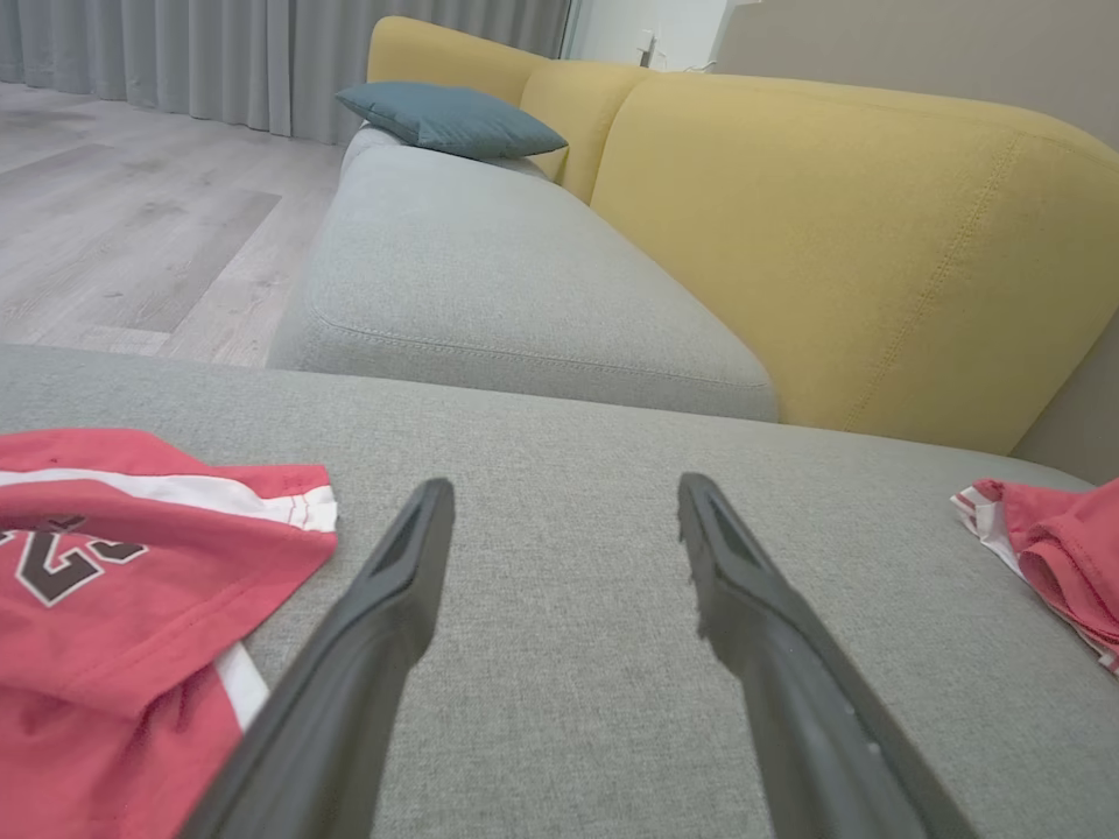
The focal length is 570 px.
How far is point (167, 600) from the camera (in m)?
0.17
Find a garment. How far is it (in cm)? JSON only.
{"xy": [56, 566], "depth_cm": 15.5}
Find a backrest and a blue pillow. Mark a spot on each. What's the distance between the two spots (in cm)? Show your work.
Backrest: pixel (901, 231), depth ≈ 59.3 cm
Blue pillow: pixel (455, 120), depth ≈ 145.1 cm
Offset across the image ≈ 87.7 cm
Depth offset = 145.1 - 59.3 = 85.8 cm
Total distance = √(offset across the image² + depth offset²) = √(87.7² + 85.8²) = 122.7 cm
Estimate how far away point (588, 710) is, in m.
0.20
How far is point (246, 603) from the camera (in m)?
0.19
